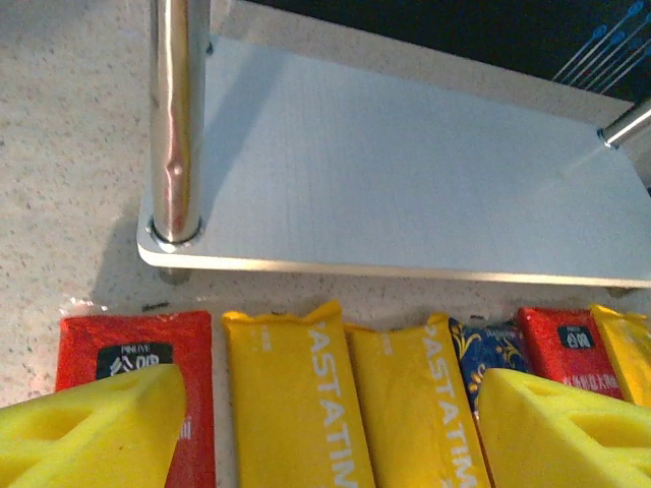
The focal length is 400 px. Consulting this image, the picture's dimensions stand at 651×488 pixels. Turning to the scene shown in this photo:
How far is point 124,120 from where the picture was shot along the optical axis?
0.329 metres

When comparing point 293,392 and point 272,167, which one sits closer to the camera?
point 293,392

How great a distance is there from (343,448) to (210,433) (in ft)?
0.266

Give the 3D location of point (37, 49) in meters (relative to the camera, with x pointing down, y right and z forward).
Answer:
(-0.165, -0.245, 0.333)

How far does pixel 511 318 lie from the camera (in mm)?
368

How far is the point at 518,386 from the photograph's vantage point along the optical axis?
3.03 inches

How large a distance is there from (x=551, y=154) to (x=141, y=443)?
0.441 m

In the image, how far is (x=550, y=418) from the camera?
65mm

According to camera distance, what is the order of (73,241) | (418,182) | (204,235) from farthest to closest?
(418,182)
(73,241)
(204,235)

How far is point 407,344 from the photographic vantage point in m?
0.293

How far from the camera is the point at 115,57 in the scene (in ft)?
1.169

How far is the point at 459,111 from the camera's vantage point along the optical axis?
38.2 centimetres

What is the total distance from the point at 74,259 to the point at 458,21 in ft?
1.716

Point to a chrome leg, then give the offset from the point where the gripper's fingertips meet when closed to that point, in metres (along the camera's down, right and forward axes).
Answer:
(178, 122), offset (-0.086, -0.065, 0.077)

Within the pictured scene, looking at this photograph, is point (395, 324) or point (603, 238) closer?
point (395, 324)

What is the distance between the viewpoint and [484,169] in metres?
0.354

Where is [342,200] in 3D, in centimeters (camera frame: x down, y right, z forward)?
(-3.0, 1.2, 28.3)

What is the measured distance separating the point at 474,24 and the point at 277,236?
456 millimetres
